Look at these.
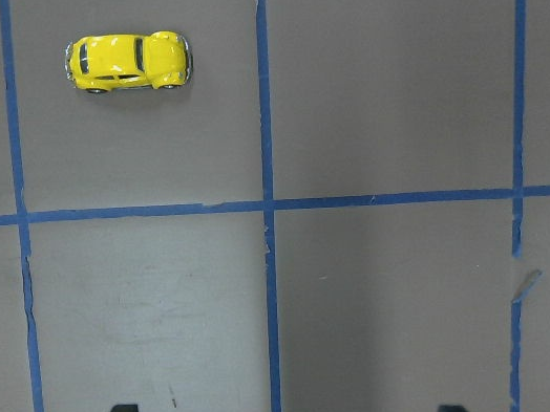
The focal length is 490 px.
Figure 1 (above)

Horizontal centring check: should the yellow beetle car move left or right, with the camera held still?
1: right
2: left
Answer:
1: right
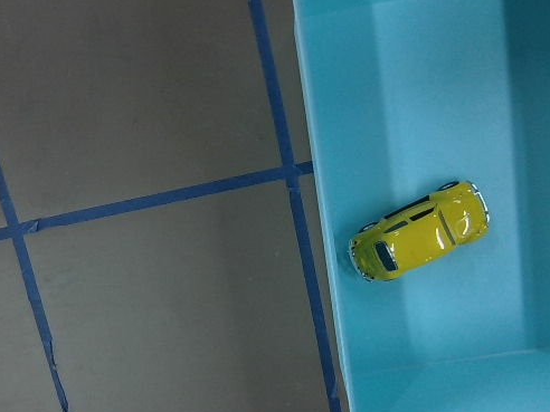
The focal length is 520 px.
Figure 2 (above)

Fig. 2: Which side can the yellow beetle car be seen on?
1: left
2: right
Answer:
2: right
